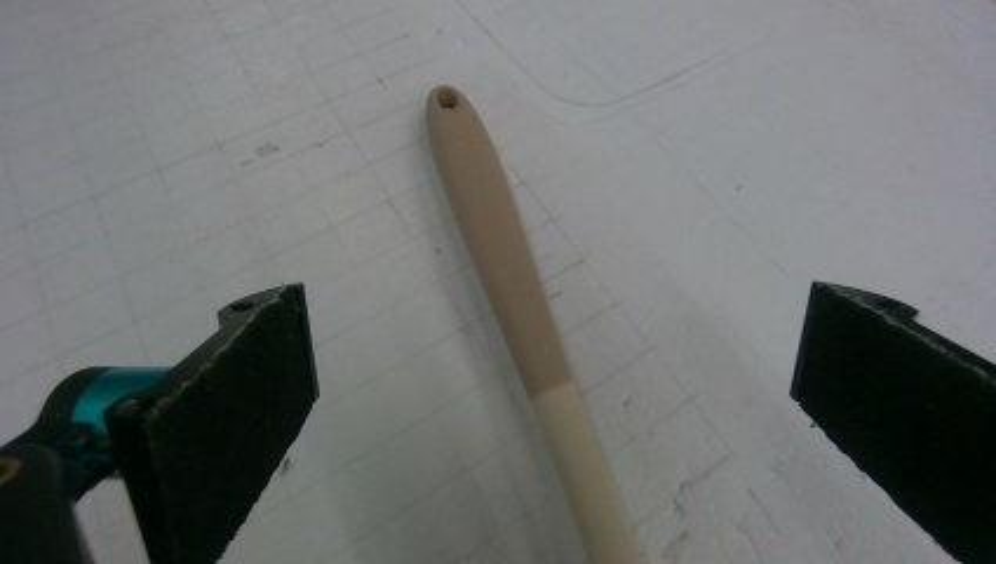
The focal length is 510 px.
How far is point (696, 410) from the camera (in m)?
0.158
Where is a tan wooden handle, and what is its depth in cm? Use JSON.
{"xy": [468, 165], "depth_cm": 18.0}
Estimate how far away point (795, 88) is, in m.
0.219
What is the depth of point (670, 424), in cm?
15.6
